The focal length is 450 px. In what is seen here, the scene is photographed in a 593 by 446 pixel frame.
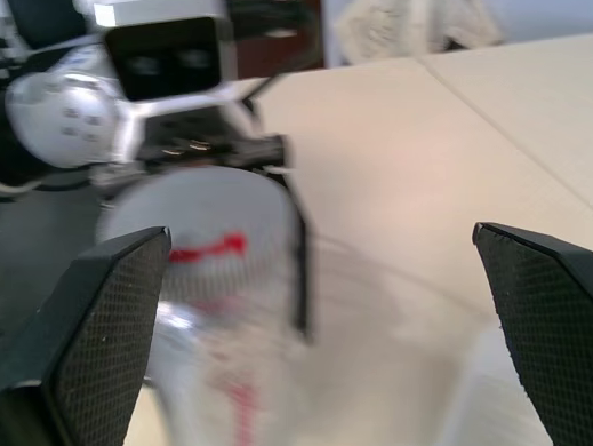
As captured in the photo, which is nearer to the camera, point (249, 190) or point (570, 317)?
point (570, 317)

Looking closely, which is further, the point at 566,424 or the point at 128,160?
the point at 128,160

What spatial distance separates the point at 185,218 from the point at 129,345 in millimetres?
41

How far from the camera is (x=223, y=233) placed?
108 millimetres

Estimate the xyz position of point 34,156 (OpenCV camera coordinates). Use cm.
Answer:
(-15.7, -4.0, 26.3)

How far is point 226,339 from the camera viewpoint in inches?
4.22

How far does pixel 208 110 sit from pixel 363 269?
189mm

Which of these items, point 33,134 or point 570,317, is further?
point 33,134

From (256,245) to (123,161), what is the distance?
97mm

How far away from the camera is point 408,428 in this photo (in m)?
0.240

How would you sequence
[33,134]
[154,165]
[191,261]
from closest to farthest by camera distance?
[191,261] < [154,165] < [33,134]

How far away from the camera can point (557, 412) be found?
0.074 meters

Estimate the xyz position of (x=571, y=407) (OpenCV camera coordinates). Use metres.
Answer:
(0.043, 0.029, 0.071)

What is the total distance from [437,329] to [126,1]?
24.9cm

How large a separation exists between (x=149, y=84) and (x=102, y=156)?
0.372ft

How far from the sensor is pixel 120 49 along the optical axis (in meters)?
0.153

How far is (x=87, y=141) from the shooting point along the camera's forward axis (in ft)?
0.833

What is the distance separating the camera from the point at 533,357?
0.265 ft

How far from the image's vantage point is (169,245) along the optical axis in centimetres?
10.1

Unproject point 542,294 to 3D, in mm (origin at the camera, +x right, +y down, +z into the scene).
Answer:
(42, 12, 78)

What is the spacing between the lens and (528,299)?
0.270 feet

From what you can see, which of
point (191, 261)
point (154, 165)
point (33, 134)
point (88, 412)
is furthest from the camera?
point (33, 134)
